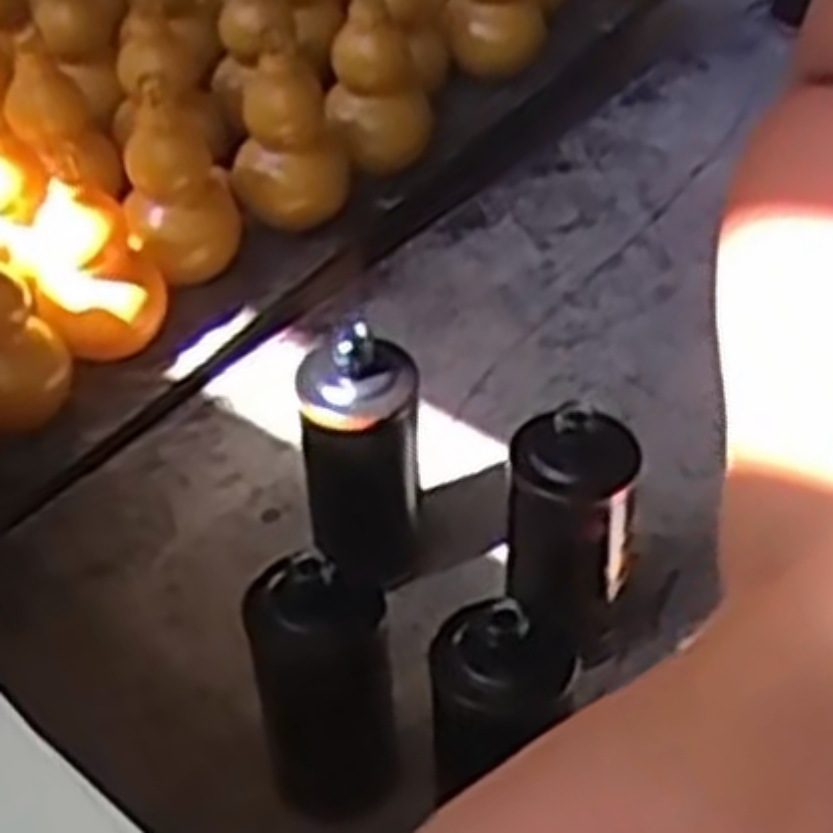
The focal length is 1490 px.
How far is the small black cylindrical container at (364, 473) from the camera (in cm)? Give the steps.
Edges: (357, 321), (361, 582)
True size ≈ 17.5 cm
Apparent size = sqrt((361 - 357)^2 + (582 - 321)^2) = 261 px
Depth = focal length * true size / apparent size = 1490 * 17.5 / 261 = 99.9 cm
